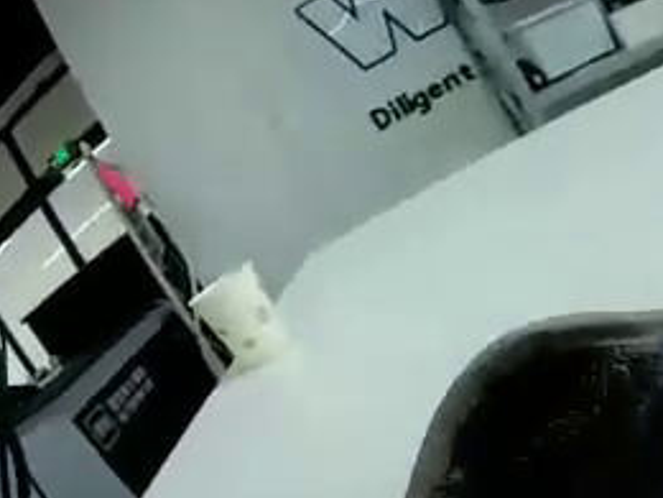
From where this photo was taken, how far away is point x=536, y=164? [m]
=> 0.61
I'd like the distance from the camera to point x=80, y=210. [m]
=> 3.35
I need to know which is nearer the camera, point x=182, y=256 or the white table located at x=569, y=226.
=> white table located at x=569, y=226
What is the direct line distance between point x=536, y=164 and the white table located at x=569, y=226? [m]
=> 0.28
Find the real distance, not the image one, between point x=182, y=256 and point x=223, y=57. [m]
=> 0.98
Which is at less depth: point x=317, y=328 or point x=557, y=42?
=> point x=317, y=328
please estimate depth for point x=223, y=57
[m]
=> 2.50
